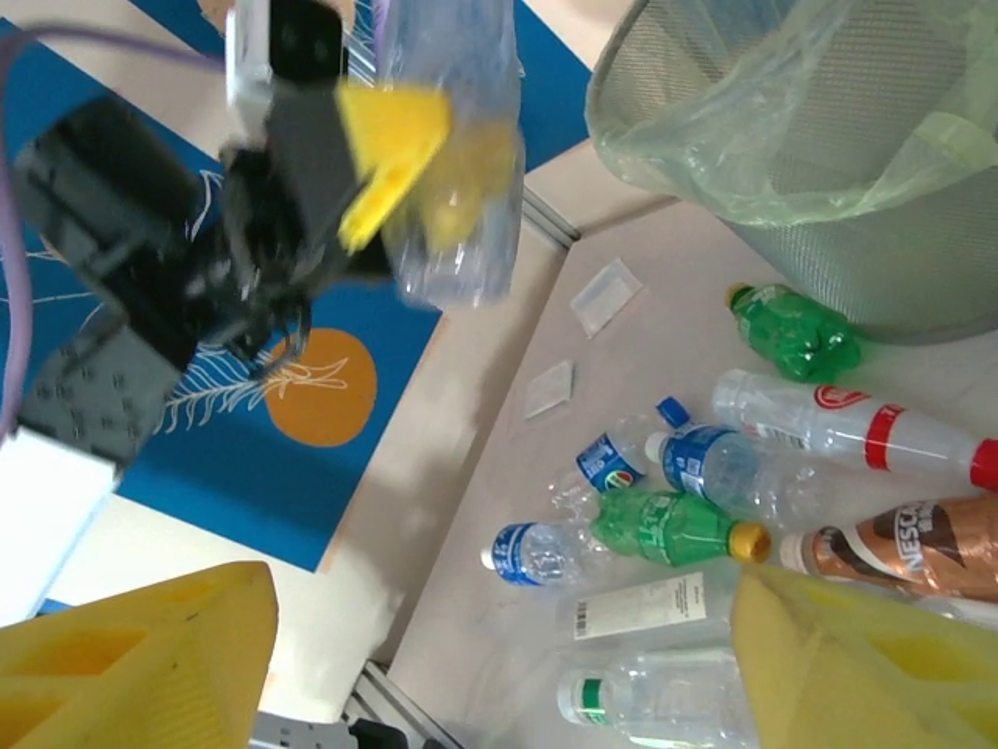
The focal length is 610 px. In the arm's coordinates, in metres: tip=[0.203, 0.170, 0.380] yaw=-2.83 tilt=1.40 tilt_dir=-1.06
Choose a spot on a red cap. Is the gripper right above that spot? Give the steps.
Red cap: pixel (986, 459)
Going straight down, the gripper lands: below the picture
Error right in the picture ≈ 0.049 m
Error up in the picture ≈ 0.192 m
Picture right, in the arm's axes = (cos(yaw), sin(yaw)) = (cos(-2.83), sin(-2.83)) = (-0.952, -0.307)
Picture up, in the arm's axes = (-sin(yaw), cos(yaw)) = (0.307, -0.952)
Move = error right * picture right + error up * picture up = 0.049 * (-0.952, -0.307) + 0.192 * (0.307, -0.952) = (0.012, -0.198) m
New position = tip + move = (0.203, 0.170) + (0.012, -0.198) = (0.215, -0.028) m
Distance to move = sqrt(0.012^2 + (-0.198)^2) = 0.198 m
Lined up (within 0.02 m)? 0.198 >= 0.02, so no
